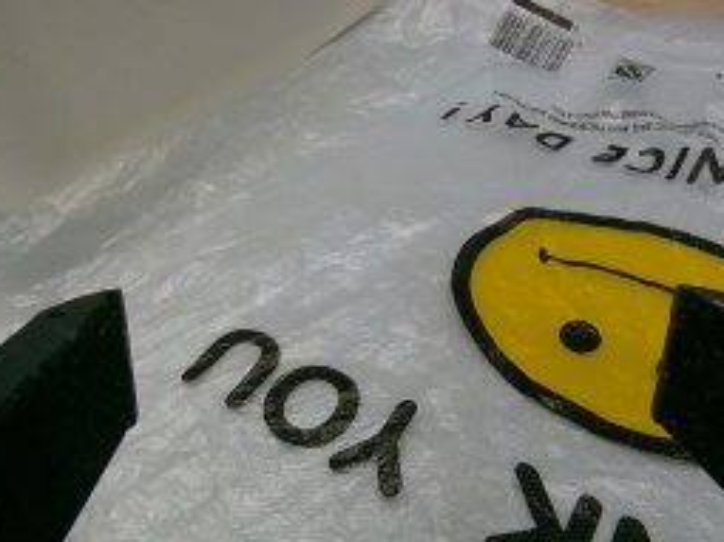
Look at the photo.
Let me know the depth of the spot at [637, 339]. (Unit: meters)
About 0.195 m from the camera.
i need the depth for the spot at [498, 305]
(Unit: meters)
0.209 m, roughly.
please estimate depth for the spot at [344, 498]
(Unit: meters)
Roughly 0.159 m.
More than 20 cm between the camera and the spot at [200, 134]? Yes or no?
Yes.
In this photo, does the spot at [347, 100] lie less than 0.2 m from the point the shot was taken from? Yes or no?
No.
